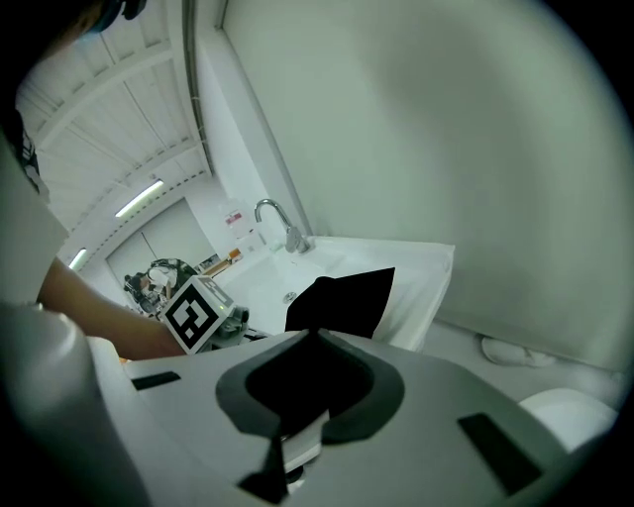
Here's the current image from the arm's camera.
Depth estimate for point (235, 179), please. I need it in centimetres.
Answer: The range from the camera to point (235, 179) is 130 centimetres.
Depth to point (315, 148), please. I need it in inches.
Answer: Point (315, 148) is at a depth of 21 inches.
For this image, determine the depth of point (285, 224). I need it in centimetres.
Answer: Relative to the camera, point (285, 224) sits at a depth of 58 centimetres.
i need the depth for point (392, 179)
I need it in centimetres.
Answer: Along the camera's viewing axis, point (392, 179) is 37 centimetres out.
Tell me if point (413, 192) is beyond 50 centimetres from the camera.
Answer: Nope.
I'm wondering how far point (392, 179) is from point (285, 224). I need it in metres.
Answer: From point (285, 224) to point (392, 179) it is 0.41 metres.
